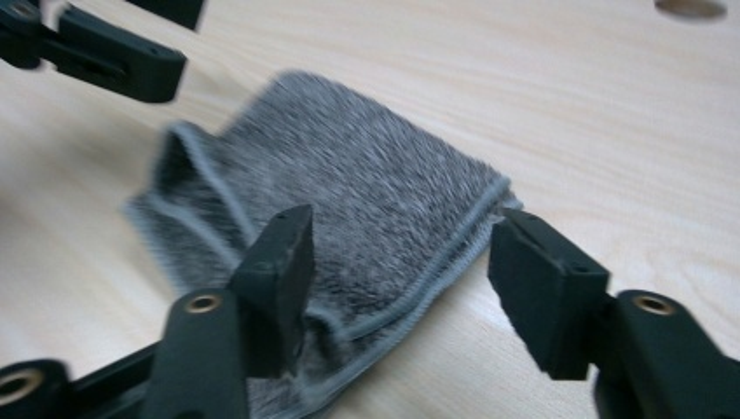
[request] How far does the camera sit from the cloth at (367, 175)?
[reply] Close to 172 millimeters.
[request] Which object, pixel (712, 156) or pixel (561, 364), has more distance to the camera?
[reply] Pixel (712, 156) is the farther one.
[request] quick q: pixel (96, 131) farther from cam than pixel (96, 336)? Answer yes or no.
[reply] yes
[request] Depth estimate for pixel (96, 145), please.
[reply] I'd estimate 241 millimeters.
[request] Less than 100 millimeters from the camera: is that where pixel (531, 199) is? Answer yes or no.
[reply] no
[request] What distance is pixel (161, 210) from the camera at?
[reply] It's 186 millimeters away.
[request] Please determine how far apart the cloth at (367, 175) and pixel (96, 336) are.
[reply] Roughly 136 millimeters.
